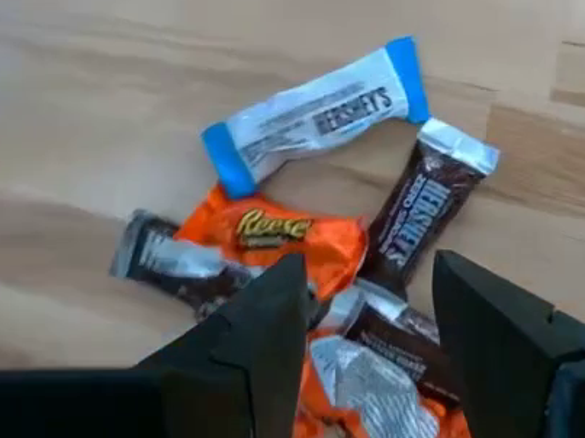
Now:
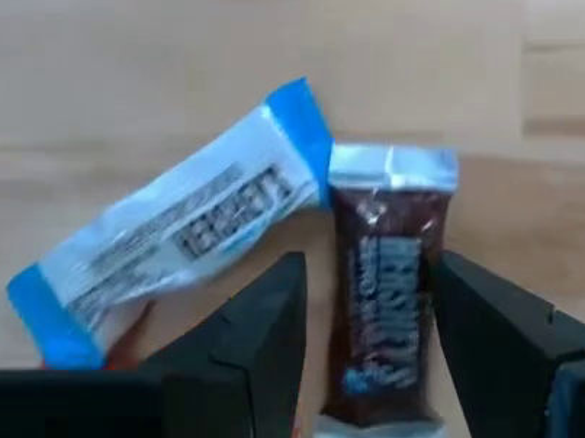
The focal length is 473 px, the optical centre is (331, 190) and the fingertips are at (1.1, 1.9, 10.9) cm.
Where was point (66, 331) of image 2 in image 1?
[235, 165]
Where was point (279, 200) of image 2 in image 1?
[382, 108]
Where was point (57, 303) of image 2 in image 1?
[233, 147]
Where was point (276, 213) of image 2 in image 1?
[379, 115]
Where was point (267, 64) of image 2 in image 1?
[389, 21]
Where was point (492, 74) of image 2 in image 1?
[536, 55]
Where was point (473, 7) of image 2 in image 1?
[533, 9]
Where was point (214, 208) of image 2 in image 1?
[342, 105]
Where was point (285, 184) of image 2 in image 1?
[388, 99]
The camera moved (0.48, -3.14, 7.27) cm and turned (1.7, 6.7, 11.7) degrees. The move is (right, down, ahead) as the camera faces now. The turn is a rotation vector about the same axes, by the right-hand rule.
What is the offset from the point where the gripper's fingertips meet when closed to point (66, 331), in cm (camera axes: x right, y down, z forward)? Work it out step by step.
Same point in image 1: (235, 165)
Lens distortion: small
Corrected for the turn = (235, 165) rotated by (-1.7, -6.7, -11.7) degrees = (174, 205)
Shift in y = 205 - 331 = -126 px
Pixels from centre = 205 - 190 = 15 px
Depth = (focal length * move down - pixels from centre * move ahead) / shift = (473 * (-3.14) - 15 * 7.27) / (-126) = (-1485.22 - 109.05) / (-126) = -1594.27 / (-126) = 12.7 cm
Right of the camera = (x - centre x) * depth / focal length = (66 - 331) * 12.7 / 473 = -7.1 cm
Down from the camera = (y - centre y) * depth / focal length = (331 - 190) * 12.7 / 473 = 3.8 cm
Offset = (right, down, depth) - fingertips = (-7.1, 3.8, 12.7) - (1.1, 1.9, 10.9) = (-8.2, 1.9, 1.8) cm
Is that point where the fingertips would close? no
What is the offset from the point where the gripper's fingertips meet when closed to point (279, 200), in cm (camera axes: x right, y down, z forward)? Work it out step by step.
Same point in image 1: (382, 108)
Lens distortion: small
Corrected for the turn = (382, 108) rotated by (-1.7, -6.7, -11.7) degrees = (311, 120)
Shift in y = 120 - 200 = -80 px
Pixels from centre = 120 - 190 = -70 px
Depth = (focal length * move down - pixels from centre * move ahead) / shift = (473 * (-3.14) - (-70) * 7.27) / (-80) = (-1485.22 - (-508.9)) / (-80) = -976.32 / (-80) = 12.2 cm
Right of the camera = (x - centre x) * depth / focal length = (279 - 331) * 12.2 / 473 = -1.3 cm
Down from the camera = (y - centre y) * depth / focal length = (200 - 190) * 12.2 / 473 = 0.3 cm
Offset = (right, down, depth) - fingertips = (-1.3, 0.3, 12.2) - (1.1, 1.9, 10.9) = (-2.4, -1.6, 1.3) cm
Is that point where the fingertips would close? no
